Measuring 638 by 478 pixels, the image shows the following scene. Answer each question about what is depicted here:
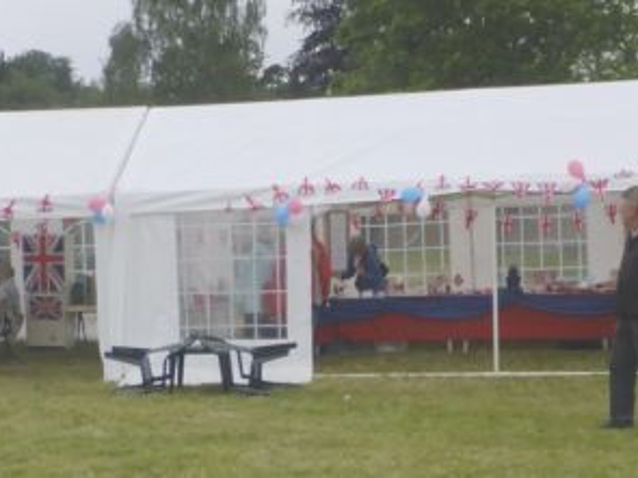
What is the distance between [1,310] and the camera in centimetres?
1130

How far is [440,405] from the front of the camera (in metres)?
8.13

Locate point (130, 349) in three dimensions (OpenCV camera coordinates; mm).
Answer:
(-1352, 793, 9077)

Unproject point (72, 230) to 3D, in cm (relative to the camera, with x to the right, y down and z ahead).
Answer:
(-257, -9, 1316)

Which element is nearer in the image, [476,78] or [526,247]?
[526,247]

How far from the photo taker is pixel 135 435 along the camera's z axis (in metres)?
7.16

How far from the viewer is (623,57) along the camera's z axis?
27382mm

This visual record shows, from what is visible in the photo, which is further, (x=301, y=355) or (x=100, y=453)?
(x=301, y=355)

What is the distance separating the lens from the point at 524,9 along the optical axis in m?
25.6

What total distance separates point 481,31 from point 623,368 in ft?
64.8

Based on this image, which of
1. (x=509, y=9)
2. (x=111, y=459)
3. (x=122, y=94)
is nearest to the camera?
(x=111, y=459)

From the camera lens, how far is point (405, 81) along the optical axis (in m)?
26.6

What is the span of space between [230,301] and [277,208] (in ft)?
2.78

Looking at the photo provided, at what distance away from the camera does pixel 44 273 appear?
13161mm

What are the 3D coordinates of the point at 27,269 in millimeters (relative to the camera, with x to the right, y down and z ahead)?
(-3066, 318, 13203)

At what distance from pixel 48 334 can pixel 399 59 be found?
15.2m

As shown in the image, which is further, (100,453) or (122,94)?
(122,94)

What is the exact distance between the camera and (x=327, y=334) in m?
11.4

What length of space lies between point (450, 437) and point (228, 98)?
102ft

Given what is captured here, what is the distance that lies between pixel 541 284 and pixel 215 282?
14.8ft

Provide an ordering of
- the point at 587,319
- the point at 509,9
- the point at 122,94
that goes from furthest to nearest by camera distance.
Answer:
the point at 122,94
the point at 509,9
the point at 587,319

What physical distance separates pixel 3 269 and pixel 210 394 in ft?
12.5

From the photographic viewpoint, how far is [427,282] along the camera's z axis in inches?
537
